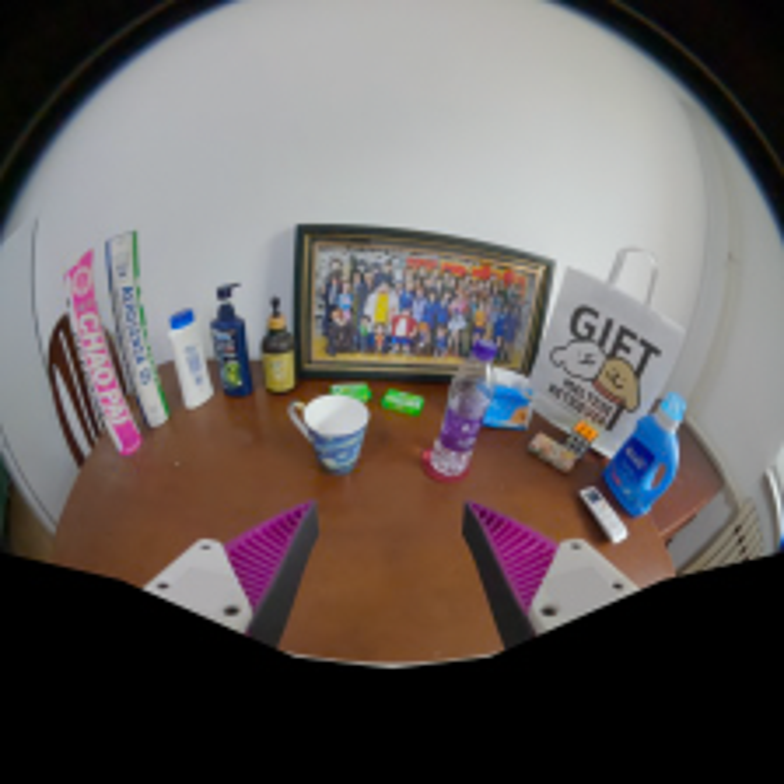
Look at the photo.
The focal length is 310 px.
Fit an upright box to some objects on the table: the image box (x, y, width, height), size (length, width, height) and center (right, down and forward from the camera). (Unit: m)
- blue and white mug: [287, 396, 84, 80]; [0.209, 0.096, 0.112]; [-0.114, 0.045, 0.505] m

